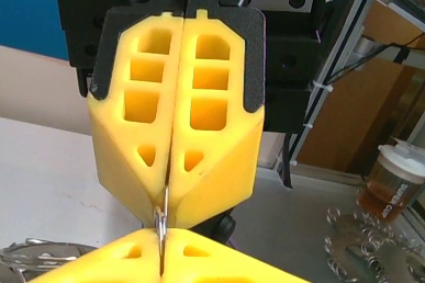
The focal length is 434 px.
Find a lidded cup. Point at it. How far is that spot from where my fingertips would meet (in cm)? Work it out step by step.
Where the fingertips would meet: at (163, 252), depth ≈ 9.4 cm
Lidded cup: at (387, 182), depth ≈ 80.2 cm
Forward = object depth - fingertip depth = 80.2 - 9.4 = 70.8 cm
Right of the fingertips ≈ 43.0 cm
Down from the fingertips ≈ 13.6 cm
Total distance = sqrt(forward^2 + right^2 + down^2) = sqrt(70.8^2 + 43.0^2 + 13.6^2) = 83.9 cm
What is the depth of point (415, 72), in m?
1.070
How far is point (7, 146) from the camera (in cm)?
71.3
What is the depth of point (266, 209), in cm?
75.7
